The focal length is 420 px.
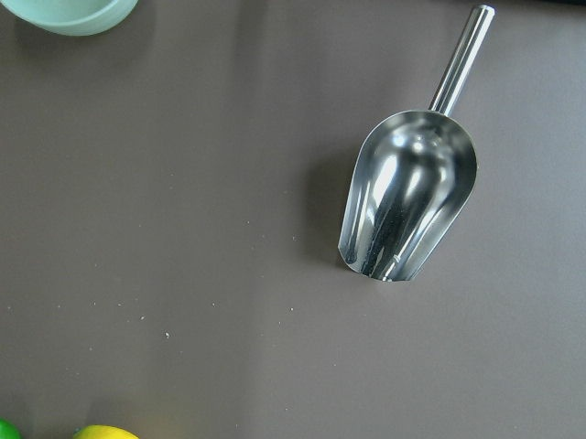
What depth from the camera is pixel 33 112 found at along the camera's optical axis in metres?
0.40

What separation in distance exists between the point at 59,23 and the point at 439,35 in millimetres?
330

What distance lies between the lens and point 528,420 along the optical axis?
365mm

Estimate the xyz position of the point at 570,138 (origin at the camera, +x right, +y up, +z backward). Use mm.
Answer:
(251, 72, -383)

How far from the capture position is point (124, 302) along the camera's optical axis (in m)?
0.38

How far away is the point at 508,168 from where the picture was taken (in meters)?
0.38

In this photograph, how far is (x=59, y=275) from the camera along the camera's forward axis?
38.3 centimetres

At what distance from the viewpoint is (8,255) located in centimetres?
38.6

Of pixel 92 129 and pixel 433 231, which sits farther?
pixel 92 129

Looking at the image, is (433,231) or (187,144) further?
(187,144)

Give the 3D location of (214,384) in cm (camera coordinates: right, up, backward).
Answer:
(-7.0, -14.7, -37.3)

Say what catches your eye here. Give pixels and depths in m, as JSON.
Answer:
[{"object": "steel scoop", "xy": [406, 198], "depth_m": 0.364}]

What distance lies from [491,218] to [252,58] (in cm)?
26.3

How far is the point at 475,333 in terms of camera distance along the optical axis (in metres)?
0.37

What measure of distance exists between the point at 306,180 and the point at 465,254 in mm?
157

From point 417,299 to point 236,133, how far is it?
22.2cm

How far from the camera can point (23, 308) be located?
382 mm
